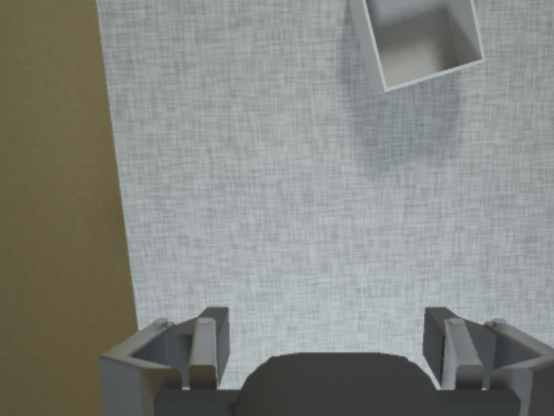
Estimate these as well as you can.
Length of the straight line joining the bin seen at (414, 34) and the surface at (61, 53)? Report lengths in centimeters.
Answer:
128.5
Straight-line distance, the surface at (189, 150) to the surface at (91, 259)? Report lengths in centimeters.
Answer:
118.6
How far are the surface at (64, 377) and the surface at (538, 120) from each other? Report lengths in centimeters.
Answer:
172.3
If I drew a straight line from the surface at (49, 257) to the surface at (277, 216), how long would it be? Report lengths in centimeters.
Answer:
129.7
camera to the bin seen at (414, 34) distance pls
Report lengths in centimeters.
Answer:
48.2
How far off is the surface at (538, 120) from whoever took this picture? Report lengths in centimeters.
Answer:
49.6
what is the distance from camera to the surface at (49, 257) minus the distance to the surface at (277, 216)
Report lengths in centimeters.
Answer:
102.6
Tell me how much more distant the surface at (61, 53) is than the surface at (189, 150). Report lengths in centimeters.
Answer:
90.8
